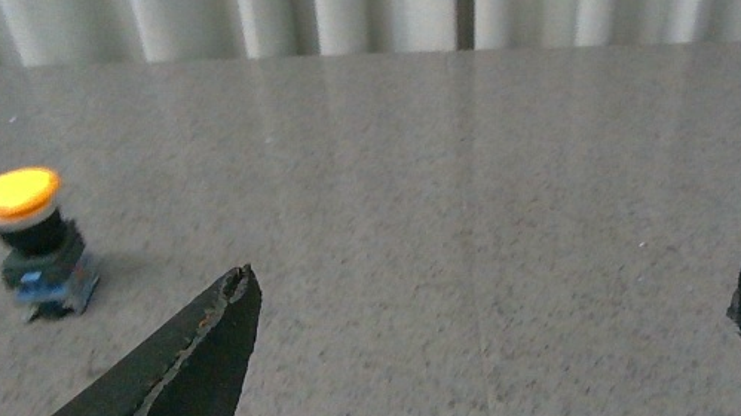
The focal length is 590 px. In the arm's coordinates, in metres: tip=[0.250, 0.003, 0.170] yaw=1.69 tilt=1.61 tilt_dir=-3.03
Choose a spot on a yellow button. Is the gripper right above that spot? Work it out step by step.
Yellow button: at (30, 238)
Going straight down, the gripper lands: below the image
Gap right in the image ≈ -0.214 m
Gap up in the image ≈ 0.162 m
Image right, in the arm's axes = (cos(yaw), sin(yaw)) = (cos(1.69), sin(1.69)) = (-0.119, 0.993)
Image up, in the arm's axes = (-sin(yaw), cos(yaw)) = (-0.993, -0.119)
Move = gap right * image right + gap up * image up = -0.214 * (-0.119, 0.993) + 0.162 * (-0.993, -0.119) = (-0.135, -0.232) m
Goal = tip + move = (0.250, 0.003) + (-0.135, -0.232) = (0.115, -0.229) m
Distance to move = sqrt((-0.135)^2 + (-0.232)^2) = 0.268 m
Lined up (within 0.02 m)? 0.268 >= 0.02, so no
